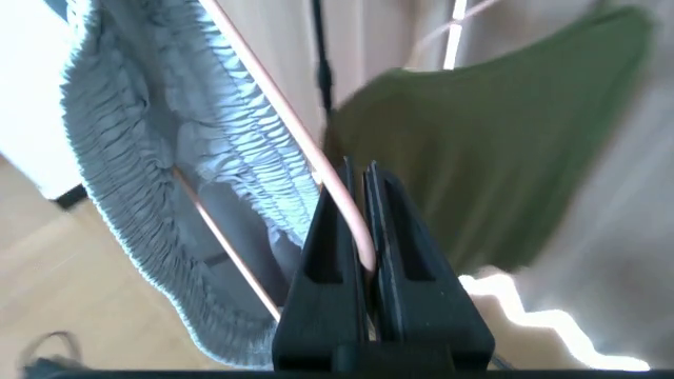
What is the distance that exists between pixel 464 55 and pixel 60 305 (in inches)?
65.02

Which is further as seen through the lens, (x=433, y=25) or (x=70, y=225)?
(x=70, y=225)

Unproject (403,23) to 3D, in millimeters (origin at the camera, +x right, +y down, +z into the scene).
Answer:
(124, -302, 617)

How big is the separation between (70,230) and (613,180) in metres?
1.981

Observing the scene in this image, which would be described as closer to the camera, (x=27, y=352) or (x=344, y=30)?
(x=344, y=30)

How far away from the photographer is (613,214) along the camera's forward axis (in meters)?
0.653

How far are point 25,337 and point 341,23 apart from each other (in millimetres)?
1571

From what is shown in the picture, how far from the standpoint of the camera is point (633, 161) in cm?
55.9

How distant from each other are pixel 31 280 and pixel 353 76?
1605mm

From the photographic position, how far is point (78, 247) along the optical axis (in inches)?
58.47

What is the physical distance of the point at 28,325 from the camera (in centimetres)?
128.5

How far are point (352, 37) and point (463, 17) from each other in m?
0.223

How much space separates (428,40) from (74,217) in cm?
176.5

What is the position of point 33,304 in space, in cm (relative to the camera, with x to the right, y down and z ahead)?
(-120.6, 45.9, 134.1)

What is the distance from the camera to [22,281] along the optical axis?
1424 millimetres

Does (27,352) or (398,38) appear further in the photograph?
(27,352)

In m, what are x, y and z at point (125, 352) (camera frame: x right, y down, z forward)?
(-0.726, 0.563, 1.167)

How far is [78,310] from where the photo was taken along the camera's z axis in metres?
1.299

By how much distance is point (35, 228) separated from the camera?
5.246ft

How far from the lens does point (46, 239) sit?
1.546m

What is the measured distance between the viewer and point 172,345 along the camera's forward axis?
3.801 ft
